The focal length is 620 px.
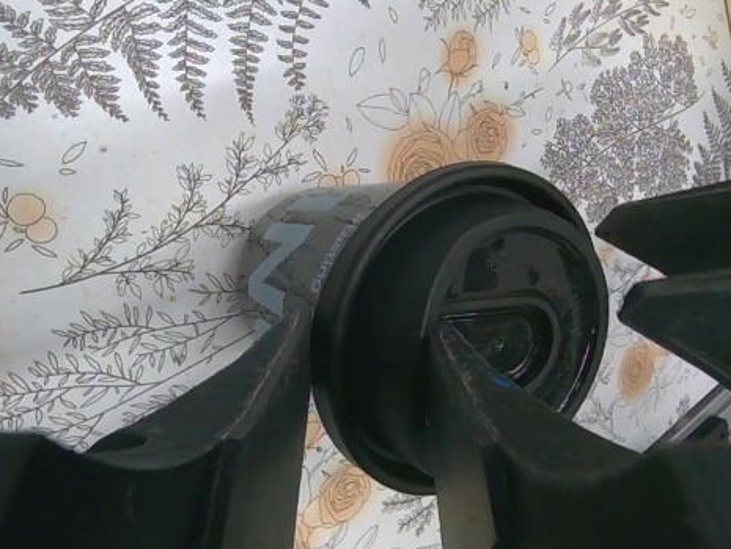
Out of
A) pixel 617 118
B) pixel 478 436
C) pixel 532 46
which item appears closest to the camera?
pixel 478 436

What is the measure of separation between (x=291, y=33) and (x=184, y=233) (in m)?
0.082

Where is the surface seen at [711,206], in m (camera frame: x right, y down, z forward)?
(0.104, -0.020, 0.182)

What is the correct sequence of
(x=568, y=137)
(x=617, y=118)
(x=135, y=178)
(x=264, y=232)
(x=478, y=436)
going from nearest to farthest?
1. (x=478, y=436)
2. (x=135, y=178)
3. (x=264, y=232)
4. (x=568, y=137)
5. (x=617, y=118)

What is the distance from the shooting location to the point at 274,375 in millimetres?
103

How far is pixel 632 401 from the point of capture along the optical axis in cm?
39.9

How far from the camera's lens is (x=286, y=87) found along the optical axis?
8.81 inches

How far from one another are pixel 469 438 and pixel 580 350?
0.106 metres

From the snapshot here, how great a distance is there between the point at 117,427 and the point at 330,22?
0.538 feet

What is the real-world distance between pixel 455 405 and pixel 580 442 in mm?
21

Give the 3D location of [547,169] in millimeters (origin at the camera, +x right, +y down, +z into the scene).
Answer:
(93, -54, 313)

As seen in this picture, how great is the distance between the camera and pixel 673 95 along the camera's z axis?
36.8cm

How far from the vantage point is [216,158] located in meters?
0.214

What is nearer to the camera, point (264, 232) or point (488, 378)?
point (488, 378)

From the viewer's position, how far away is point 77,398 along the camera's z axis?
0.201 metres

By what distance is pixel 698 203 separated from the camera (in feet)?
0.599

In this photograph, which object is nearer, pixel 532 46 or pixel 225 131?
pixel 225 131

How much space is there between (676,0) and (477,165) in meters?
0.288

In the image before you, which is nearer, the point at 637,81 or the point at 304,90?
the point at 304,90

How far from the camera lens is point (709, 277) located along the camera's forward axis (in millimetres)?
158

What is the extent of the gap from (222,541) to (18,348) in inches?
6.47

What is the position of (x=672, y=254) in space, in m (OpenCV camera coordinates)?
(0.097, -0.006, 0.193)

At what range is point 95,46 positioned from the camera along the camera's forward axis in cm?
18.6
